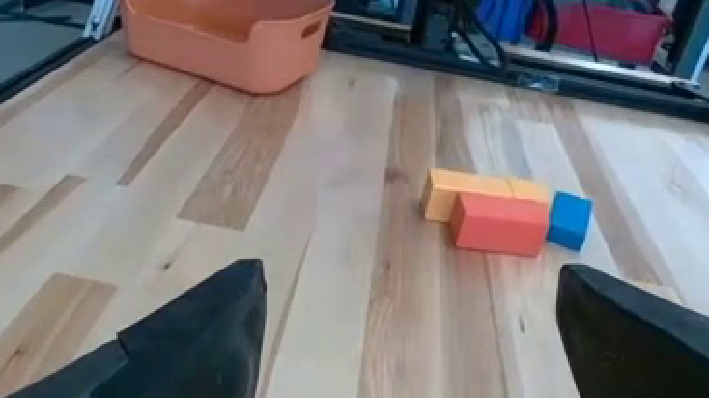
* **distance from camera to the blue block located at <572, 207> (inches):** 19
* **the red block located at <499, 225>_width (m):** 0.04
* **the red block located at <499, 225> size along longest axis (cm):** 7
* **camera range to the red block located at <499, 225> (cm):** 43
